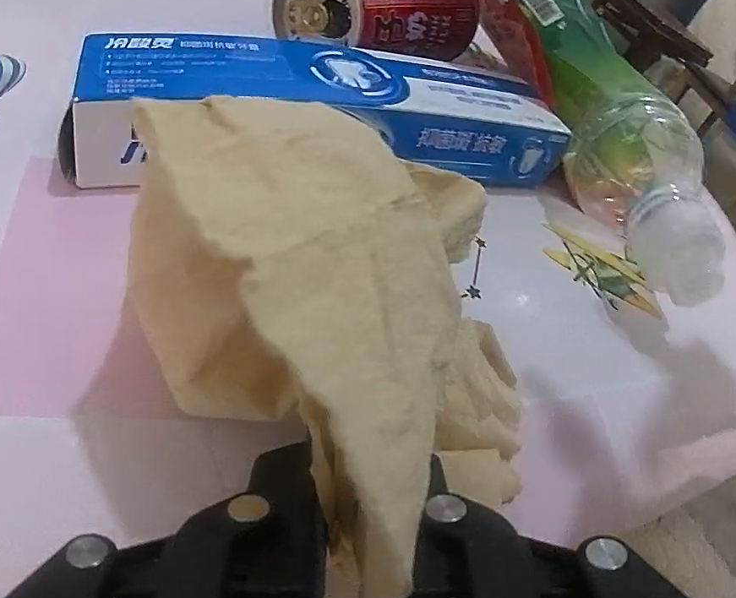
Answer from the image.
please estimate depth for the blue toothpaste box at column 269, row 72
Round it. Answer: 6 inches
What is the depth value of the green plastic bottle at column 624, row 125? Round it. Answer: 8 inches
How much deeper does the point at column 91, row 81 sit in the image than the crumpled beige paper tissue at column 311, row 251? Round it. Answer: 2 inches
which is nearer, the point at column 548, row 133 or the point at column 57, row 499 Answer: the point at column 57, row 499
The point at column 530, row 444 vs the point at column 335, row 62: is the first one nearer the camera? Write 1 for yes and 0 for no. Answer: 1
